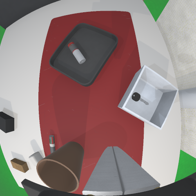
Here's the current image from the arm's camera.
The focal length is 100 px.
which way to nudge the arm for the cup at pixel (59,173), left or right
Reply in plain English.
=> Relative to my fingers, the cup at pixel (59,173) is on my left.
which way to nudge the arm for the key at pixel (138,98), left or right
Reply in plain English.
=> Relative to my fingers, the key at pixel (138,98) is on my right.
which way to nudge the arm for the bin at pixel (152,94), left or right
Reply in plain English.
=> Relative to my fingers, the bin at pixel (152,94) is on my right.
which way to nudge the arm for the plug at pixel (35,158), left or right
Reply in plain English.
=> Relative to my fingers, the plug at pixel (35,158) is on my left.
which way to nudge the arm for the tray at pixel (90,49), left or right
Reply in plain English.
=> Relative to my fingers, the tray at pixel (90,49) is on my left.
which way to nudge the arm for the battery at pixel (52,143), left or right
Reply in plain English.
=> Relative to my fingers, the battery at pixel (52,143) is on my left.
